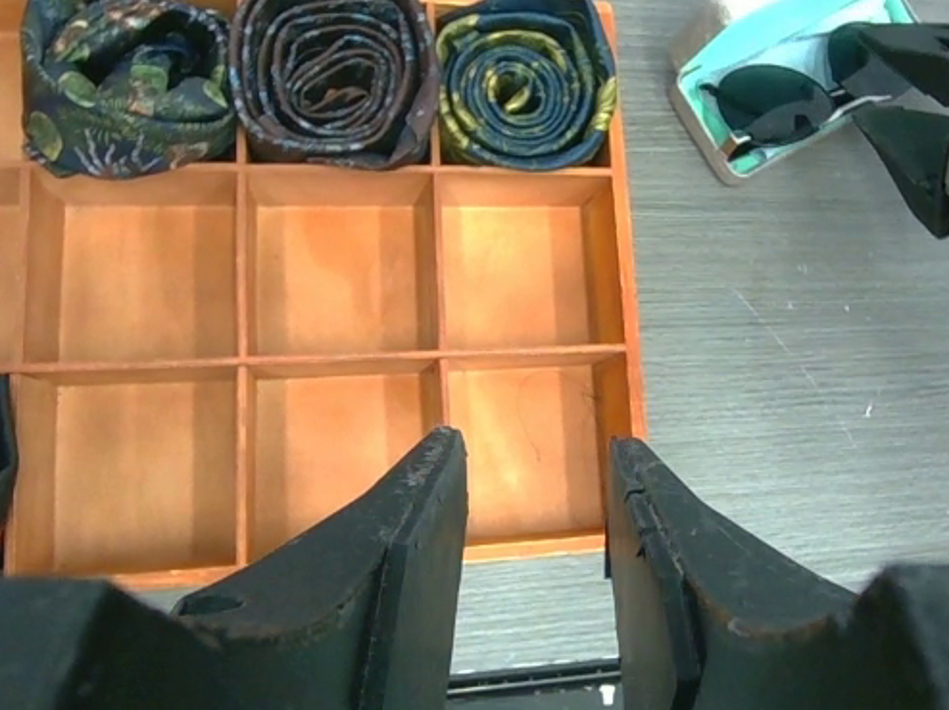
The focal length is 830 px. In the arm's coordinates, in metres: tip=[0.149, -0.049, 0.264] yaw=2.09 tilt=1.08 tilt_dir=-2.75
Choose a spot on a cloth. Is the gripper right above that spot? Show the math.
Cloth: at (125, 110)
Spot straight below the gripper: (421, 490)
Error right in the picture ≈ -0.121 m
Error up in the picture ≈ 0.138 m
Picture right, in the arm's axes = (cos(yaw), sin(yaw)) = (cos(2.09), sin(2.09)) = (-0.496, 0.868)
Picture up, in the arm's axes = (-sin(yaw), cos(yaw)) = (-0.868, -0.496)
Move = error right · picture right + error up · picture up = -0.121 · (-0.496, 0.868) + 0.138 · (-0.868, -0.496) = (-0.060, -0.173) m
Goal = tip + move = (0.149, -0.049) + (-0.060, -0.173) = (0.089, -0.222) m
Distance to move = √((-0.060)² + (-0.173)²) = 0.183 m
Lined up (within 0.02 m)? 0.183 ≥ 0.02, so no
